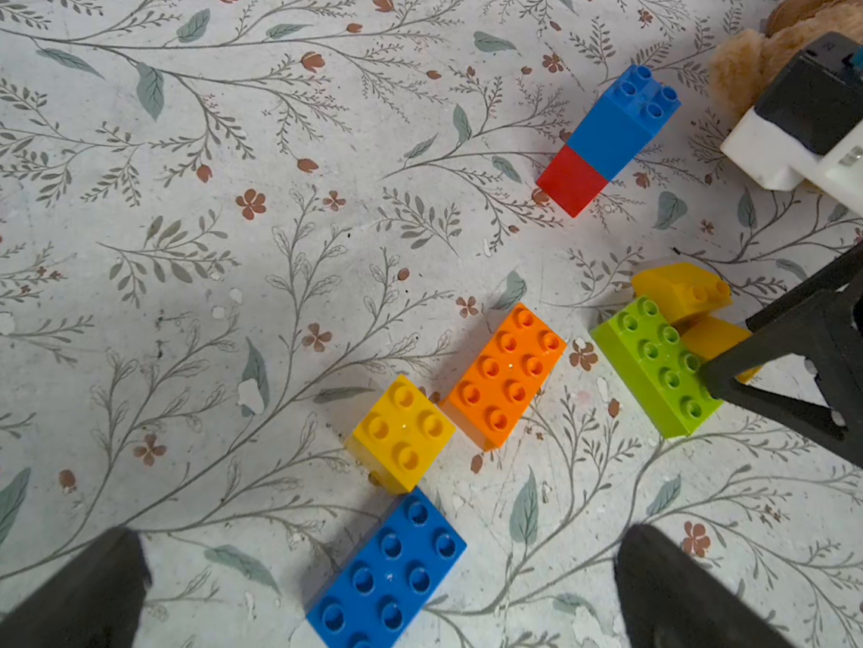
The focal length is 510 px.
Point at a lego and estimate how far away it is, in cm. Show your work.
Pixel: (507, 374)
Edge pixels: (465, 433), (545, 324)
Span in the image = sqrt((545 - 465)^2 + (433 - 324)^2) = 135 px
Real span: about 6.4 cm
Depth = focal length * real span / span in the image = 510 * 6.4 / 135 = 24.2 cm
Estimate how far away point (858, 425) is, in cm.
20.0
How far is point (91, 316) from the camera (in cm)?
23.9
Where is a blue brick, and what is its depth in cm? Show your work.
Pixel: (365, 611)
Edge pixels: (354, 558), (418, 612)
Span in the image = sqrt((418 - 354)^2 + (612 - 558)^2) = 84 px
Real span: about 3.1 cm
Depth = focal length * real span / span in the image = 510 * 3.1 / 84 = 18.8 cm
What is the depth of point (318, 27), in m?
0.331
